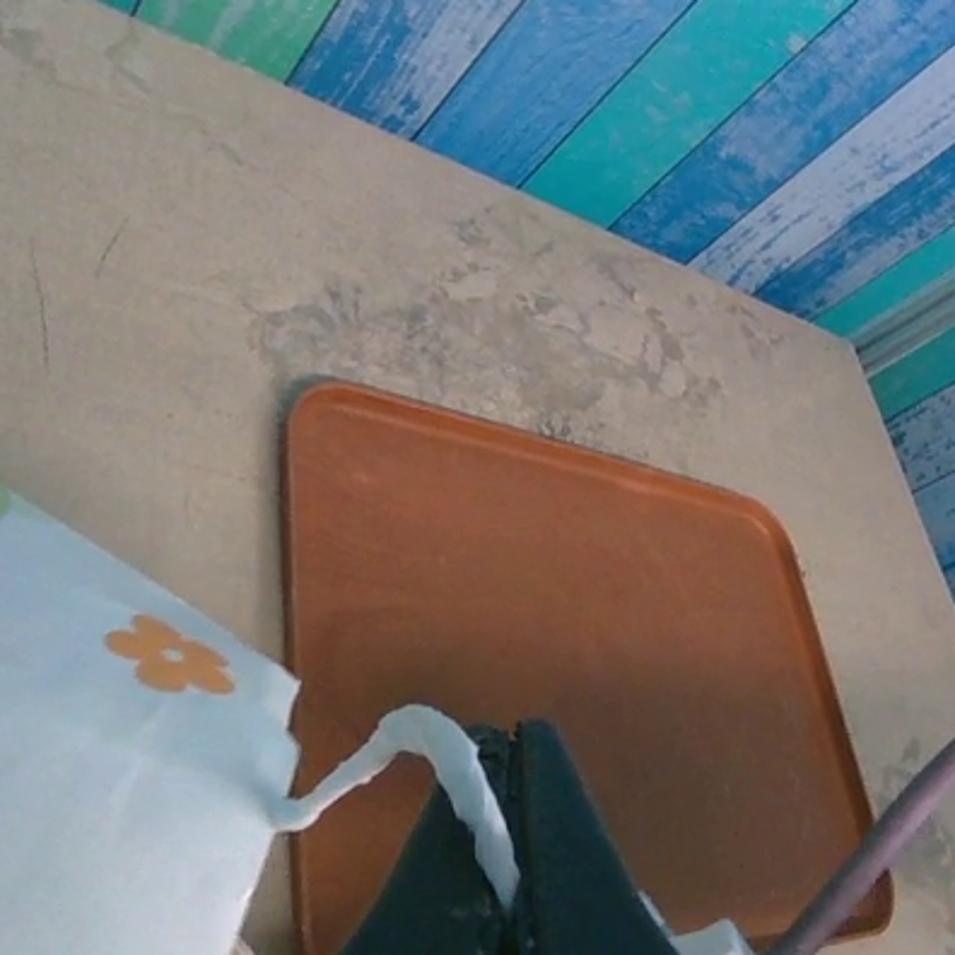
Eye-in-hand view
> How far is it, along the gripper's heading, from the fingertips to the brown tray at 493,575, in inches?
12.6
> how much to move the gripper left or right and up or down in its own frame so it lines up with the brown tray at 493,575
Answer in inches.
left: 0.2, down: 7.8
